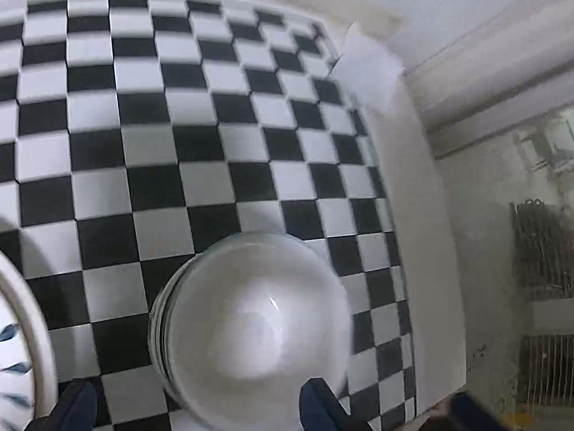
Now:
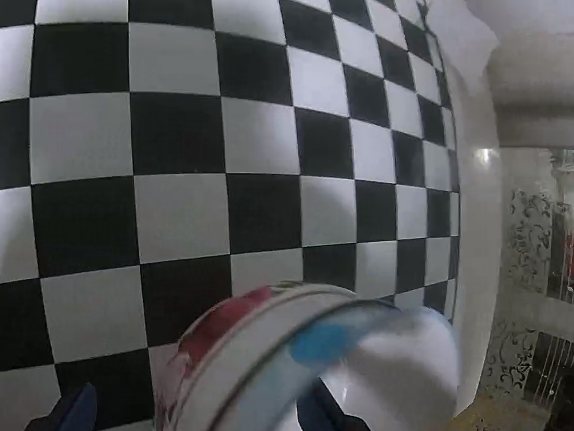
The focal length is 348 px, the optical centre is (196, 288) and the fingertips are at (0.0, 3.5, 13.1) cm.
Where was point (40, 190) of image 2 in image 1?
[81, 223]
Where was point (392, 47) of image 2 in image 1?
[302, 103]
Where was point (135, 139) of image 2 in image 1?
[131, 192]
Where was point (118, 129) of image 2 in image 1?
[122, 188]
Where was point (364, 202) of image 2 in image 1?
[289, 215]
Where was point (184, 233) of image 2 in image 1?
[166, 244]
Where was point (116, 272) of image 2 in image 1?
[126, 266]
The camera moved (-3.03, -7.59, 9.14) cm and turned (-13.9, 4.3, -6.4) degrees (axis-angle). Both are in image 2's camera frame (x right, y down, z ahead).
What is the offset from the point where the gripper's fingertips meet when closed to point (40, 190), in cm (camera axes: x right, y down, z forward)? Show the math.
Same point in image 1: (81, 223)
Lens distortion: significant, but it mostly cancels in the depth
Corrected for the turn = (81, 223) rotated by (13.9, -4.3, 6.4) degrees = (54, 110)
Parallax in y = 110 − 190 = -80 px
Pixels from centre = 110 − 288 = -178 px
Depth = (focal length × move down − pixels from centre × move ahead) / parallax = (348 × (-7.59) − (-178) × 9.14) / (-80) = (-2641.32 − (-1626.92)) / (-80) = -1014.4 / (-80) = 12.7 cm
Right of the camera ≈ -6.3 cm
Down from the camera ≈ -3.9 cm
Offset = (right, down, depth) − fingertips = (-6.3, -3.9, 12.7) − (0.0, 3.5, 13.1) = (-6.3, -7.4, -0.4) cm
Between the fingers? no
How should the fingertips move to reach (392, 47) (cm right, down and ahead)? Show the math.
Same point in image 1: (302, 103)
Lens distortion: too large to triangulate
Estimated depth ≈ 18.3 cm
Right of the camera ≈ 14.7 cm
Down from the camera ≈ -18.0 cm
Offset = (right, down, depth) − fingertips = (14.7, -18.0, 18.3) − (0.0, 3.5, 13.1) = (14.7, -21.5, 5.2) cm
Between the fingers? no
